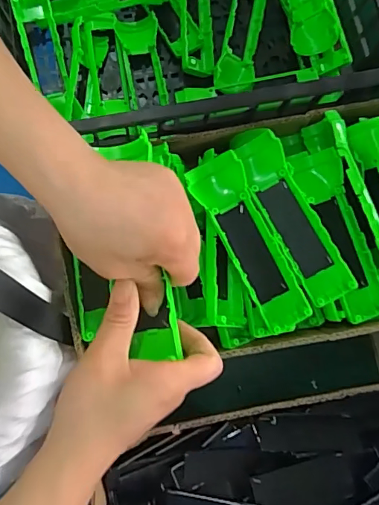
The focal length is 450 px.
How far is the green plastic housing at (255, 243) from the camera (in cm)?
40.4
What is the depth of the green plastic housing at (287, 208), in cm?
42.1
